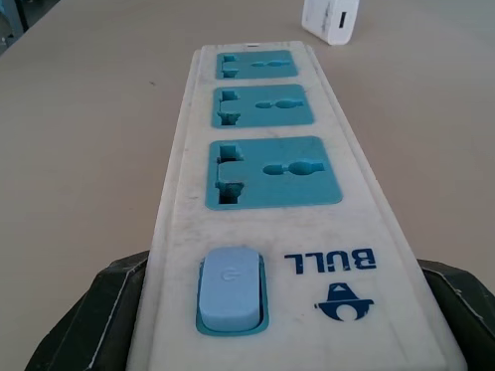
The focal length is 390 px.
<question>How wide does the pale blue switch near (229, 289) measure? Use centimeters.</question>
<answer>Maybe 1.1 centimeters.</answer>
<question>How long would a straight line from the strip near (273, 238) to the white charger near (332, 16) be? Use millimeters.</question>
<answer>238 millimeters or so.</answer>
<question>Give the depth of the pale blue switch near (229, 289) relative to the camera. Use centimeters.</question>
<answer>7.0 centimeters or so.</answer>
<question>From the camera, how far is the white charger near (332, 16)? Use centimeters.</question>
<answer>Roughly 26.4 centimeters from the viewpoint.</answer>
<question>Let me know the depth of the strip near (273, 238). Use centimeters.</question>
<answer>Depth: 8.3 centimeters.</answer>
